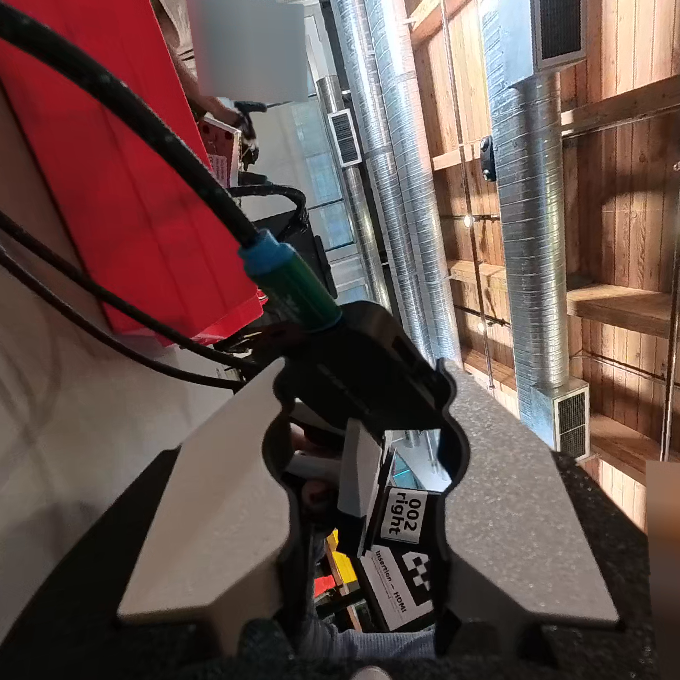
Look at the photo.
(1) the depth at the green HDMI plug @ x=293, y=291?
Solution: Relative to the camera, the green HDMI plug @ x=293, y=291 sits at a depth of 12.0 cm.
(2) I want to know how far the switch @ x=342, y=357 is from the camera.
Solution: Seen from the camera, the switch @ x=342, y=357 lies at a depth of 13.9 cm.
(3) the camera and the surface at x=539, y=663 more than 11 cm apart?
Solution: No
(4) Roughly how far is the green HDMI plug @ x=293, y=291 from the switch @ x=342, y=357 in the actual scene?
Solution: distance from the green HDMI plug @ x=293, y=291 to the switch @ x=342, y=357 is roughly 3.0 cm
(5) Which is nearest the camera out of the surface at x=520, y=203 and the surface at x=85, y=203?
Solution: Between the surface at x=520, y=203 and the surface at x=85, y=203, the one closer to the camera is the surface at x=85, y=203.
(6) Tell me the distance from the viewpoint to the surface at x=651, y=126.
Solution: The camera is separated from the surface at x=651, y=126 by 273.3 cm.
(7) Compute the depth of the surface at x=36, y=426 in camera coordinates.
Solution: The surface at x=36, y=426 lies at roughly 17.6 cm from the camera.
